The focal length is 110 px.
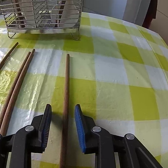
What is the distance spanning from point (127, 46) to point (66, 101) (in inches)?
7.62

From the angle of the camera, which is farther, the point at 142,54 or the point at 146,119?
the point at 142,54

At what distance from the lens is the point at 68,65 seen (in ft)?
0.56

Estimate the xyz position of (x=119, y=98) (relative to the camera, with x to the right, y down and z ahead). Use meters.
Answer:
(0.052, 0.021, 0.154)

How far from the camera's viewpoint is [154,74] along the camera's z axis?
0.20m

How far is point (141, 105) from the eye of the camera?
0.505ft

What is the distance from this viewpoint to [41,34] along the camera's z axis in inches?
8.31

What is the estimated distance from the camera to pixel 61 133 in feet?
0.38

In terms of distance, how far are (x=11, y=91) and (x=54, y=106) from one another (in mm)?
65

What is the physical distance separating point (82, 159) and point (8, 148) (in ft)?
0.26

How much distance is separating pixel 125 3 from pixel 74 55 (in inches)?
20.46

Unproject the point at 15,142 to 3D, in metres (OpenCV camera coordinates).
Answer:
(-0.043, 0.040, 0.055)

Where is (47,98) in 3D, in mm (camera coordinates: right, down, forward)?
(-47, 19, 136)

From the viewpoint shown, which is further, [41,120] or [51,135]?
[51,135]

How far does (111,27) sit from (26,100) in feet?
0.90

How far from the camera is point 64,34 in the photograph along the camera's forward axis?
21.9 cm

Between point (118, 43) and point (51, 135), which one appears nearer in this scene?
point (51, 135)

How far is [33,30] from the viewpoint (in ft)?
0.56

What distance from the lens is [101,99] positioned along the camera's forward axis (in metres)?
0.15

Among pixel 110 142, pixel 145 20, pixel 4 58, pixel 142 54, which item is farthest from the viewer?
pixel 145 20

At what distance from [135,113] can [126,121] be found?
19 mm

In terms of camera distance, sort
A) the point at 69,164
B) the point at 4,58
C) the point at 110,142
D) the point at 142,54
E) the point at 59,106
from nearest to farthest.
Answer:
the point at 110,142, the point at 69,164, the point at 59,106, the point at 4,58, the point at 142,54

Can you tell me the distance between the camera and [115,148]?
0.229 feet
